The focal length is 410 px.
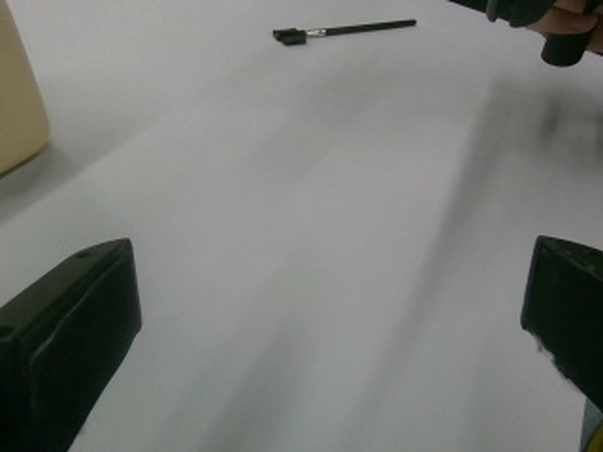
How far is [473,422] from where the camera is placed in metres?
0.17

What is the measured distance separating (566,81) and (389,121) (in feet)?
0.72

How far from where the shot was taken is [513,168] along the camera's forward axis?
0.30 meters

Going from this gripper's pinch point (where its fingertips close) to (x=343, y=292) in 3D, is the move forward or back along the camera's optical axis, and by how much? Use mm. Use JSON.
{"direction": "forward", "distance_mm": 91}

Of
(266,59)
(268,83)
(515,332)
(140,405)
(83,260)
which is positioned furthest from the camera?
(266,59)

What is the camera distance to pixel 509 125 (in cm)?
33.3

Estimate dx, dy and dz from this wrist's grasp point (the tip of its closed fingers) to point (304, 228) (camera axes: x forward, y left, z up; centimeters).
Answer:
(11.4, 0.5, 0.6)

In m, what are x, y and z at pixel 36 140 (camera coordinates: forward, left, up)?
(0.220, 0.146, 0.047)

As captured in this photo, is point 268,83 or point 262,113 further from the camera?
point 268,83

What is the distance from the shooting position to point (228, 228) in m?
0.22

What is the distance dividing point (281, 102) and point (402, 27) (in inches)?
8.00

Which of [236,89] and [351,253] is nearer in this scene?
[351,253]

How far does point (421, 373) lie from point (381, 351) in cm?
2.0

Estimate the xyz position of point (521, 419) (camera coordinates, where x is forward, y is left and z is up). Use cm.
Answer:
(17.8, -9.5, -8.4)

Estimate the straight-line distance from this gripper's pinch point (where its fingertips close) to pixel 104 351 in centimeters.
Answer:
6.0

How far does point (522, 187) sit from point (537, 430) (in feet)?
0.54

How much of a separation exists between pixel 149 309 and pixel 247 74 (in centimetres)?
21.1

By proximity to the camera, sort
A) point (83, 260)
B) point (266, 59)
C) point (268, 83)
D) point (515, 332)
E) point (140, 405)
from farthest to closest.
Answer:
point (266, 59)
point (268, 83)
point (515, 332)
point (140, 405)
point (83, 260)

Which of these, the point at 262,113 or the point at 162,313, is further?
the point at 262,113

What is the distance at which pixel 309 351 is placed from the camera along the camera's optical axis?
182mm

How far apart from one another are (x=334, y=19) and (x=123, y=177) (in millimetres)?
289

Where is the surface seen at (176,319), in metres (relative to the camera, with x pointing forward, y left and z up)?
(0.181, 0.056, -0.042)

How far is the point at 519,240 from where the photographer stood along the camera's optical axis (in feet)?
0.82

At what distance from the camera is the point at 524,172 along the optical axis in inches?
11.62

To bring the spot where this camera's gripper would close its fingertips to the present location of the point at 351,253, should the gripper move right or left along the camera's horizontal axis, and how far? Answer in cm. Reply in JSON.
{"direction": "right", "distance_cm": 2.0}

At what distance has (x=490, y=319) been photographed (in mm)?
209

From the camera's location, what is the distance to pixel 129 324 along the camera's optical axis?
86 millimetres
